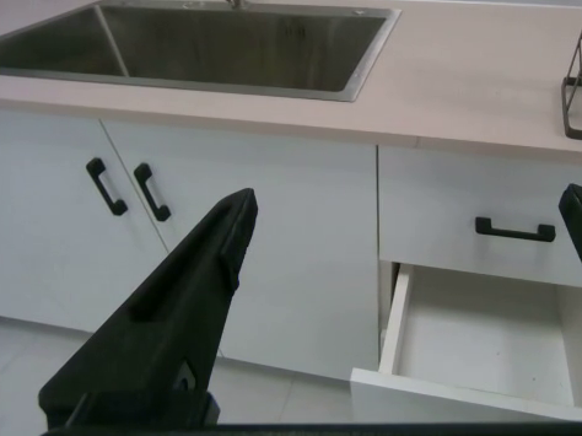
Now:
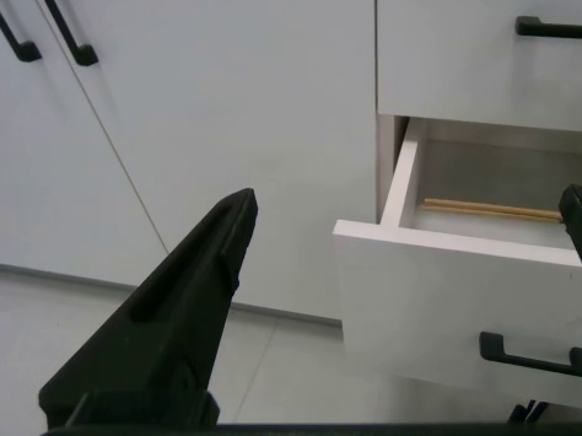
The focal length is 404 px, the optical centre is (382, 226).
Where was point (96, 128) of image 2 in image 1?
[162, 251]
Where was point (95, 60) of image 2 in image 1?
[168, 215]
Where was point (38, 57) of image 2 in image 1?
[125, 210]
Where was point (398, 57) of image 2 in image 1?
[394, 232]
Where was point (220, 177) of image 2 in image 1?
[257, 287]
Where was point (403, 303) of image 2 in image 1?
[396, 416]
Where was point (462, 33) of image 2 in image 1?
[439, 223]
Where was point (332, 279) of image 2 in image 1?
[341, 354]
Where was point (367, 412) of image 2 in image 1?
out of view
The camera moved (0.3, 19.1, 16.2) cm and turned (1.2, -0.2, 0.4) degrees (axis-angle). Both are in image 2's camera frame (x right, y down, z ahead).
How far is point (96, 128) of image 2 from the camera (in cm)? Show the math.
Same point in image 1: (162, 251)
Lens distortion: small
Corrected for the turn = (162, 251) rotated by (-1.2, 0.2, -0.4) degrees = (164, 261)
Parallax in y = 261 - 128 = 133 px
Pixels from centre = 261 - 226 = 35 px
Depth = (focal length * move down - pixels from centre * move ahead) / parallax = (404 * 19.1 - 35 * 16.2) / 133 = (7716.4 - 567) / 133 = 7149.4 / 133 = 53.8 cm
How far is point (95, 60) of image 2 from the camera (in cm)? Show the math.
Same point in image 1: (168, 215)
Lens distortion: small
Corrected for the turn = (168, 215) rotated by (-1.2, 0.2, -0.4) degrees = (170, 225)
Parallax in y = 225 - 60 = 165 px
Pixels from centre = 225 - 226 = -1 px
Depth = (focal length * move down - pixels from centre * move ahead) / parallax = (404 * 19.1 - (-1) * 16.2) / 165 = (7716.4 - (-16.2)) / 165 = 7732.6 / 165 = 46.9 cm
